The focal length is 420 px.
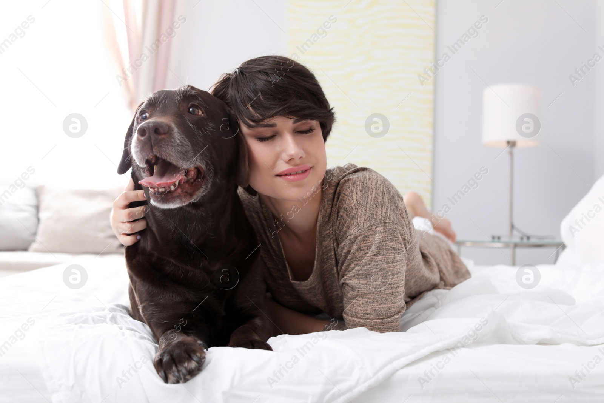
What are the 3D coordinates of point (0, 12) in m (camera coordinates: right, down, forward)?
(-2.72, -1.71, 3.79)

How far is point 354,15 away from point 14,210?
3246mm

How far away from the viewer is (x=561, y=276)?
1708 mm

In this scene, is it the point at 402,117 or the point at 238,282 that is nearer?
the point at 238,282

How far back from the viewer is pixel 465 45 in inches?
150

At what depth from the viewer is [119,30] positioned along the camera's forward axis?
3.86m

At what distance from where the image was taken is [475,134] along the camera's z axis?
12.5ft

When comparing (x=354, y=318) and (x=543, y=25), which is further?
(x=543, y=25)

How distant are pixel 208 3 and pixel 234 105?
131 inches

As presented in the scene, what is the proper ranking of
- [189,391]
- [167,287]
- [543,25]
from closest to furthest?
[189,391] < [167,287] < [543,25]

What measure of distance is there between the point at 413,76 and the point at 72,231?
312 centimetres

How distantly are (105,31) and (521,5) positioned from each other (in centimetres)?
374

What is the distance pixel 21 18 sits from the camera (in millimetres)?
3838

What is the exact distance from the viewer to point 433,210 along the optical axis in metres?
3.92

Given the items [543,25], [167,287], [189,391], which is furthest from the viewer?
[543,25]

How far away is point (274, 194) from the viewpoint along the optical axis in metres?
1.15

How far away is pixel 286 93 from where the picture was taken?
1.09 metres

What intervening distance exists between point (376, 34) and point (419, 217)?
2.07 m

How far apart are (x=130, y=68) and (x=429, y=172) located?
114 inches

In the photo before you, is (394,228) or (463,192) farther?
(463,192)

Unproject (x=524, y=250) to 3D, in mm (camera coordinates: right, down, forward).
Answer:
(1997, 445, 3777)

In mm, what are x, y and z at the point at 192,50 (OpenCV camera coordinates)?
(-1037, -1429, 3986)

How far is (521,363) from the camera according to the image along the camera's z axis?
2.70 ft
